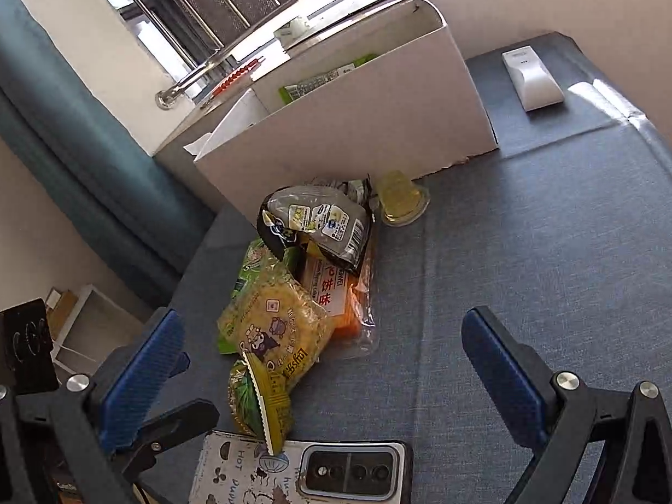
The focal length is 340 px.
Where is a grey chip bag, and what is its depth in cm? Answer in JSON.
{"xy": [324, 214], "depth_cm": 25.4}
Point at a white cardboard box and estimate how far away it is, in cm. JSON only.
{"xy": [409, 111], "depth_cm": 26.1}
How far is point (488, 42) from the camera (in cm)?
40.2
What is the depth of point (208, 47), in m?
1.010
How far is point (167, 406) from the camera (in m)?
0.273
